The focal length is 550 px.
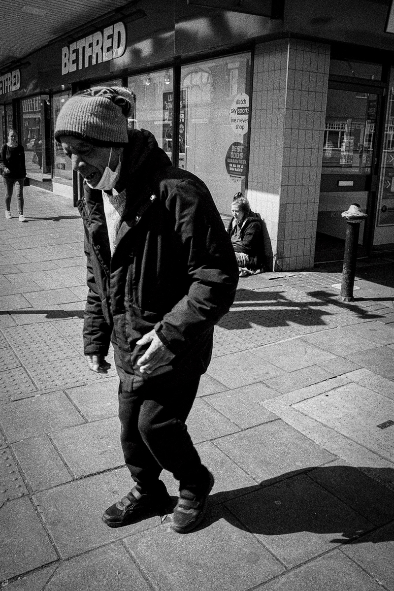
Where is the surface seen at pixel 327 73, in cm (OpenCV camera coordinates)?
(169, -287, 713)

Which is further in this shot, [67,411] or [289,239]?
[289,239]

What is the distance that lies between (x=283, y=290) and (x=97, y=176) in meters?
4.74

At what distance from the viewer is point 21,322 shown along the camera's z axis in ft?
18.0

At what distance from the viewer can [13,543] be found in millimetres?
2533

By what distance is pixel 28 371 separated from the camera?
4391mm

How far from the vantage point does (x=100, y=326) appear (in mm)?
2637

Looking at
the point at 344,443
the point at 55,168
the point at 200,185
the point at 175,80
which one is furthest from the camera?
the point at 55,168

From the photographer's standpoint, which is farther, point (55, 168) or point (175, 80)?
point (55, 168)

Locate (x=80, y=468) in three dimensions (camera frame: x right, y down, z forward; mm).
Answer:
(-656, 968, 3104)

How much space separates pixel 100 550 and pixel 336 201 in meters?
7.25

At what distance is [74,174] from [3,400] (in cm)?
1080

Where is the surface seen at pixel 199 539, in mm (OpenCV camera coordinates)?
(10, 1139, 2588)

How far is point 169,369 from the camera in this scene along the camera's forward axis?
224cm

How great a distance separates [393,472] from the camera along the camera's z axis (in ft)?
10.3

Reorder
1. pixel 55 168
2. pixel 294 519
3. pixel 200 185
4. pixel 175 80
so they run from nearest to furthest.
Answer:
1. pixel 200 185
2. pixel 294 519
3. pixel 175 80
4. pixel 55 168

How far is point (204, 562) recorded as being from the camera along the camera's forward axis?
2.44m

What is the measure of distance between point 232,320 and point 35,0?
7915 millimetres

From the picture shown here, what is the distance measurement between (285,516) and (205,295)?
135 cm

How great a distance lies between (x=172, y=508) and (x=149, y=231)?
145cm

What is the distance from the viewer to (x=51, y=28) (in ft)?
40.8

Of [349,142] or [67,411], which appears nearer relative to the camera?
[67,411]

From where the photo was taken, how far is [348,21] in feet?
22.7
